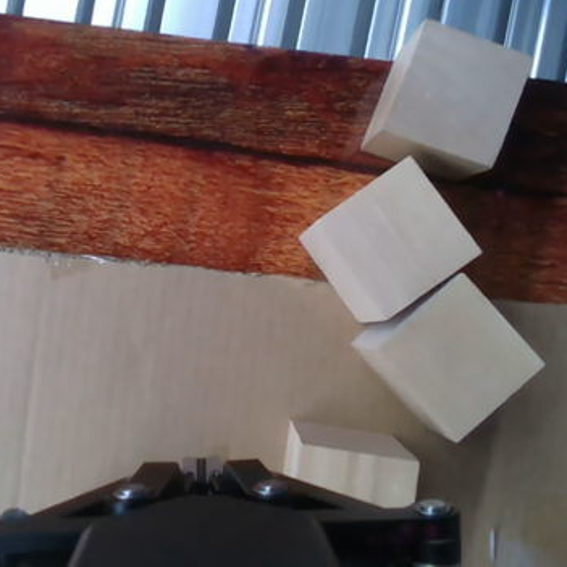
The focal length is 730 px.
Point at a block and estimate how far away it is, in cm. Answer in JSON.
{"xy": [388, 244], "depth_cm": 36.3}
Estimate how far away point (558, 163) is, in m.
0.43
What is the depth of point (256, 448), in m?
0.42
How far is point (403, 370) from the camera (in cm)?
36.1
